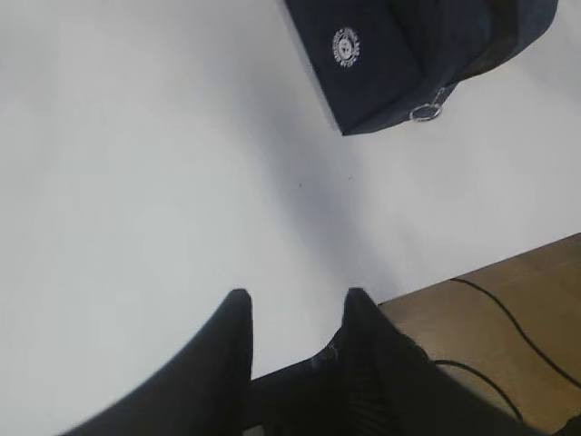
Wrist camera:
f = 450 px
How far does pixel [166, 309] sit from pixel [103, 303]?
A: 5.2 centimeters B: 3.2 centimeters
A
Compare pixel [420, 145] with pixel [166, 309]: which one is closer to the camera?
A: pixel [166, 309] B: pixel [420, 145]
A
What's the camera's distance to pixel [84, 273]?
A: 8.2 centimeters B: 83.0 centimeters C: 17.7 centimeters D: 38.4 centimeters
D
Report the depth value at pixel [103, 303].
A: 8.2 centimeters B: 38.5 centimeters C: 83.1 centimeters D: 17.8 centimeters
B
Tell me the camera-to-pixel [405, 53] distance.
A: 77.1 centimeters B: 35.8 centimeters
B
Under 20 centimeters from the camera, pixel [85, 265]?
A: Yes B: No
B
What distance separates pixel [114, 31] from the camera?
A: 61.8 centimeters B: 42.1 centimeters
B
